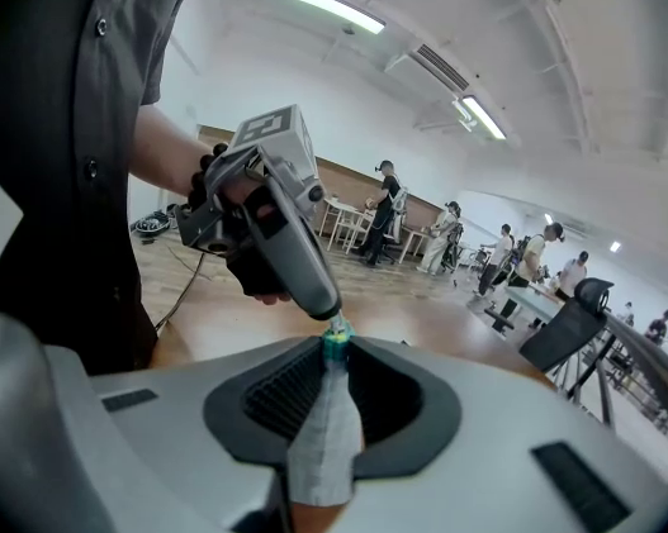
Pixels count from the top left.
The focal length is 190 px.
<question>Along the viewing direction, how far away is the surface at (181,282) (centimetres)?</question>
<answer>128.6 cm</answer>
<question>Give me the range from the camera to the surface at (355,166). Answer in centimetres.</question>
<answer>315.7 cm</answer>
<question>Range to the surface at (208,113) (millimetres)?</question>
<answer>2056 mm</answer>
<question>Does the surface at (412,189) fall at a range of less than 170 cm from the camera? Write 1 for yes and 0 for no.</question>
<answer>0</answer>
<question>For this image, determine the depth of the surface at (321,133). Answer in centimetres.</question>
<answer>271.1 cm</answer>
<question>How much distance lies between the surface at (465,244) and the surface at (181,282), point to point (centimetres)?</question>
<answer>531.2 cm</answer>
